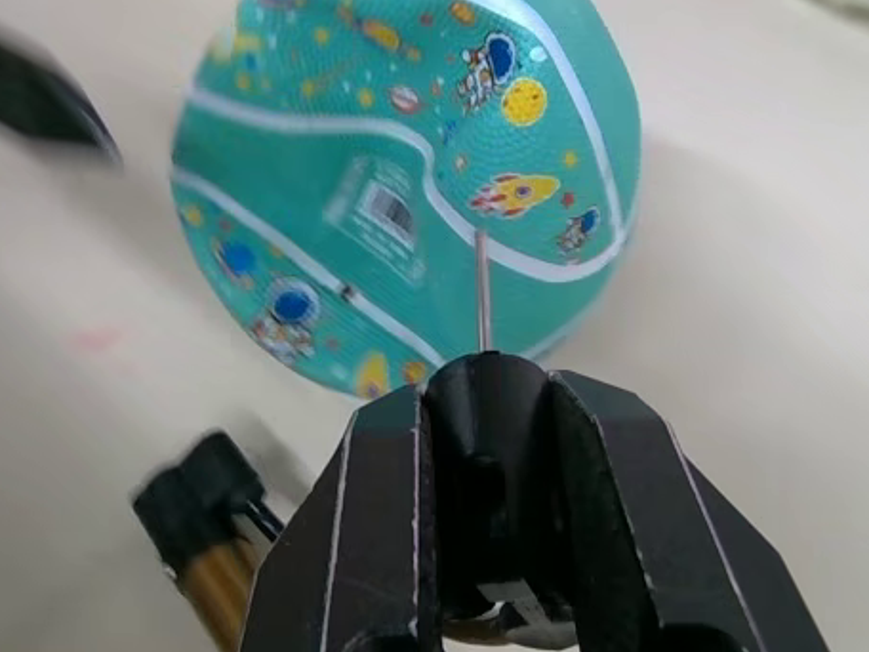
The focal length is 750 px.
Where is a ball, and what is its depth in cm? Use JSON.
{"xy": [416, 155], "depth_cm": 25.3}
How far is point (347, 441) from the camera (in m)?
0.079
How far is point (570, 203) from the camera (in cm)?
25.4
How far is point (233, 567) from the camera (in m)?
0.266
